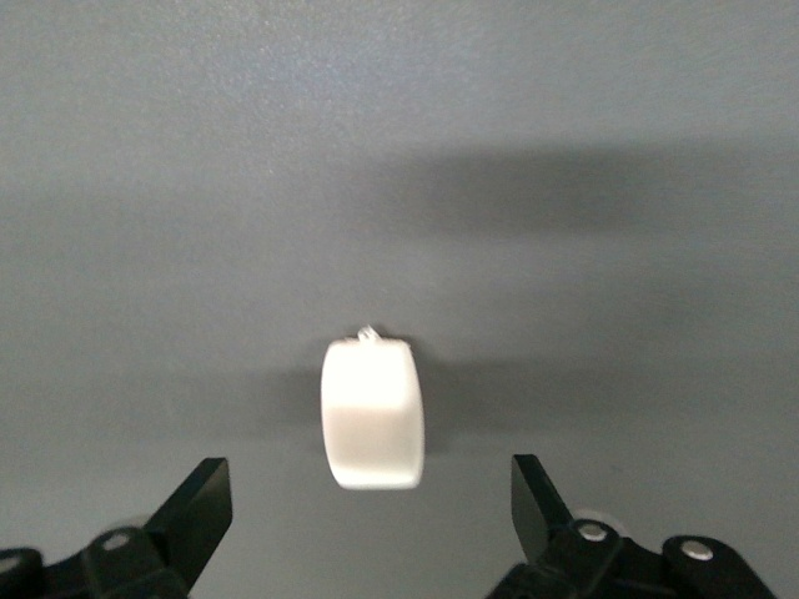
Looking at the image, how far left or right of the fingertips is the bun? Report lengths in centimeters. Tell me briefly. About 0.2 centimeters to the left, I think.
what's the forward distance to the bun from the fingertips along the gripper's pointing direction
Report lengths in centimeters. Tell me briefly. I'd say 2.7 centimeters.
